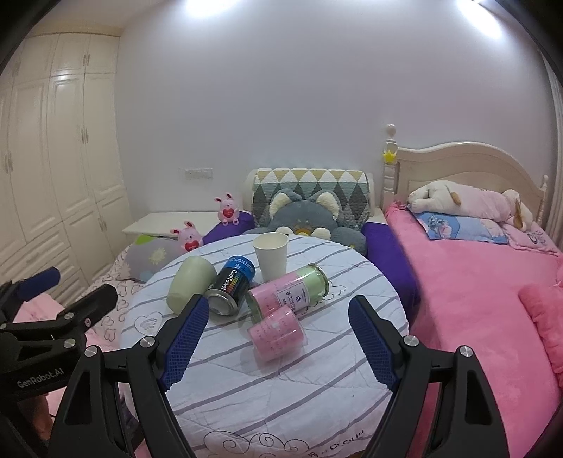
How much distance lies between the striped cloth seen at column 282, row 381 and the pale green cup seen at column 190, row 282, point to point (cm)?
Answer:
Just about 22.7cm.
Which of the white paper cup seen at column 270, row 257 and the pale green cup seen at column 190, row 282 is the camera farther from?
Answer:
Looks like the white paper cup.
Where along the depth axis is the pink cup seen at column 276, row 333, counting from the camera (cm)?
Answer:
Roughly 26.5cm.
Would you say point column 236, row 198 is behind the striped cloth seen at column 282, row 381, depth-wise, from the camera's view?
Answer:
yes
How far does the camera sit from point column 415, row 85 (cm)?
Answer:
Close to 82.8cm.
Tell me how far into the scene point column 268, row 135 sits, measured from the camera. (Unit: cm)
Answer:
About 122.7cm from the camera.
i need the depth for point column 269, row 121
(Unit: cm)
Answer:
It's about 117.6cm away.
